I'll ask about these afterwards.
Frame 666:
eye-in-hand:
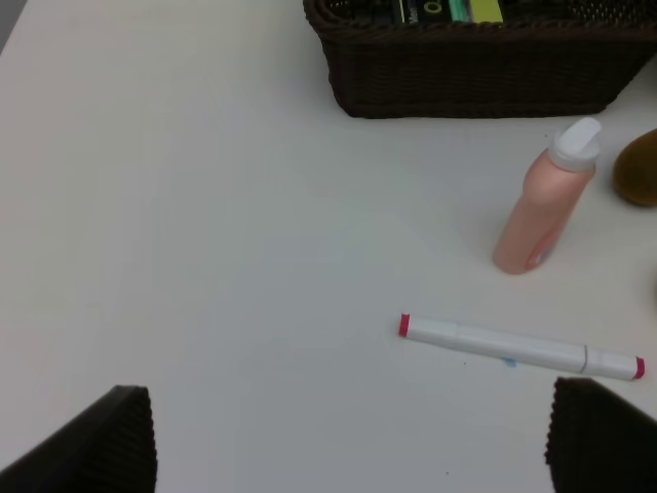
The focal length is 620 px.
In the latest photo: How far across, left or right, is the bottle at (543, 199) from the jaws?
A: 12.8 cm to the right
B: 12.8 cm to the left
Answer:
A
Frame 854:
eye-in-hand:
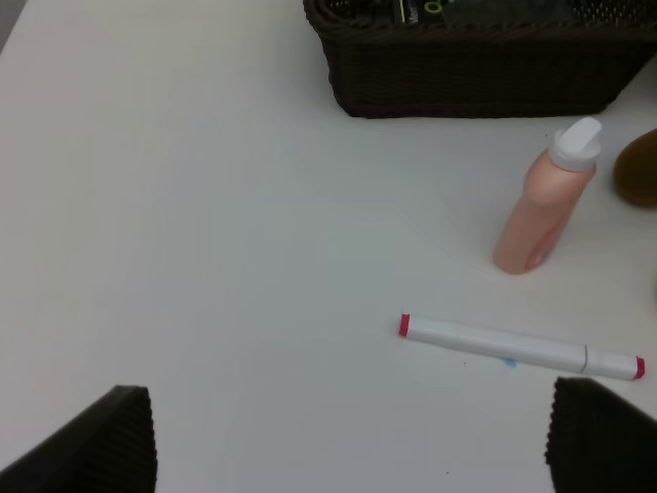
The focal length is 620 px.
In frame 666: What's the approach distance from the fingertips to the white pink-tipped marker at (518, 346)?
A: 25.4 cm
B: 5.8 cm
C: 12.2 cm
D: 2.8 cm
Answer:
A
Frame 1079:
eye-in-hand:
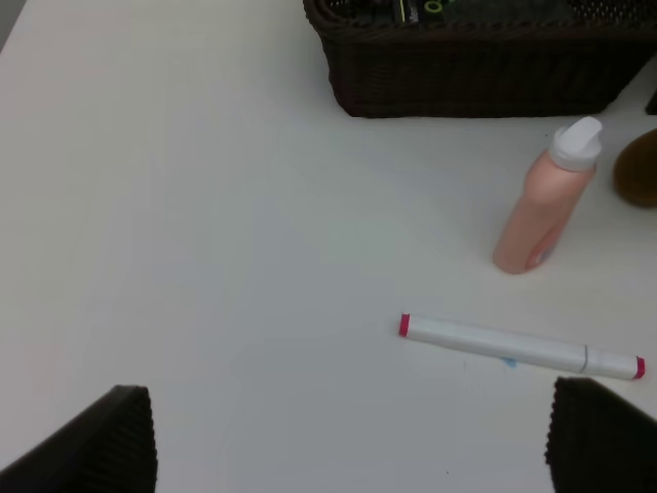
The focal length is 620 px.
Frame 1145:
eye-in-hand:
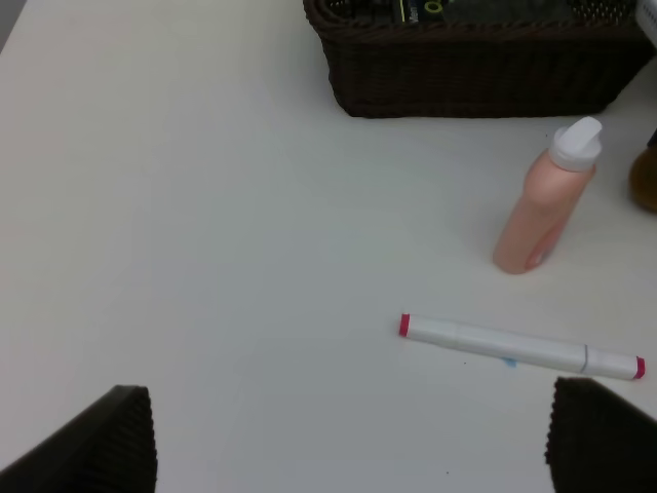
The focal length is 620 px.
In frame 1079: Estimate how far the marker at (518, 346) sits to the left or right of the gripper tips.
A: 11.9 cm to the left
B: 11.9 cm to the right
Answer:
B
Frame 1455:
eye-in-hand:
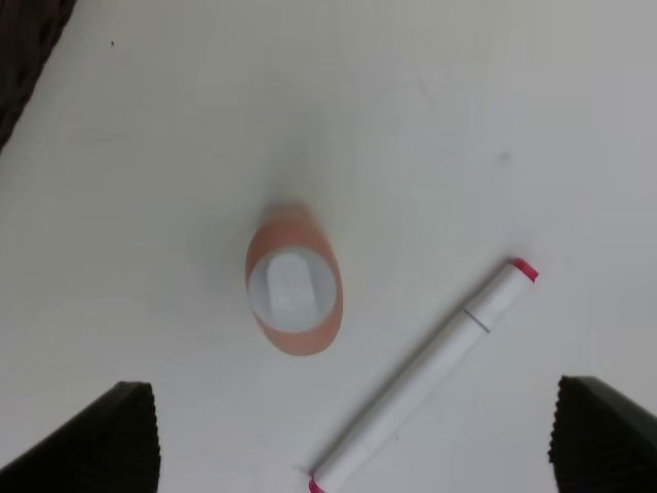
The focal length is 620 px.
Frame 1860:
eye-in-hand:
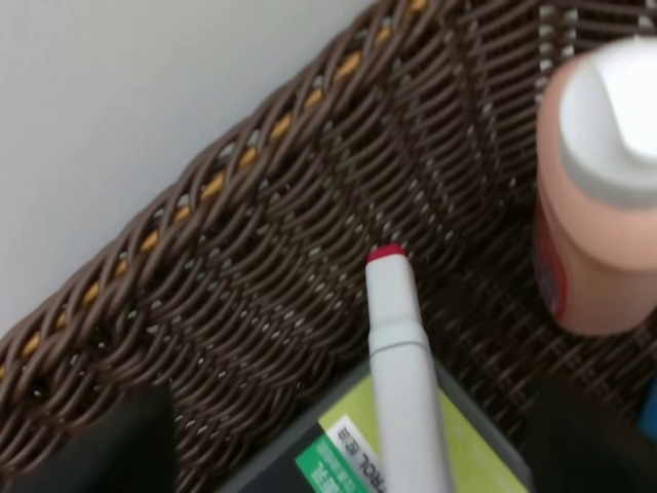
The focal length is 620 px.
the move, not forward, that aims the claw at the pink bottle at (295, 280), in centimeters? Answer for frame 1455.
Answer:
1.4 cm to the left and 0.1 cm up
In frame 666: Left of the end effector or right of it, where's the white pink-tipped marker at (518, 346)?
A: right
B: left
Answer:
A
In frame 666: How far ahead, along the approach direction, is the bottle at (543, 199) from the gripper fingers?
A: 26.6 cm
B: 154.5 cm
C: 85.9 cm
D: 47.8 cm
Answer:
A
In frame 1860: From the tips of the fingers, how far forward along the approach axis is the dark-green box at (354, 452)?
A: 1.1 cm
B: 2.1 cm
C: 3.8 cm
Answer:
C
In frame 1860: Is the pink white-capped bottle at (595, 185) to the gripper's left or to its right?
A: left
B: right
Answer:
B
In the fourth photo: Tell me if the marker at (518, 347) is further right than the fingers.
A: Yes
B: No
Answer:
A
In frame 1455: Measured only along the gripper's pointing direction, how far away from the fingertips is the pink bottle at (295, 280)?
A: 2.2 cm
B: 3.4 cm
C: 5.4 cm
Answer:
C
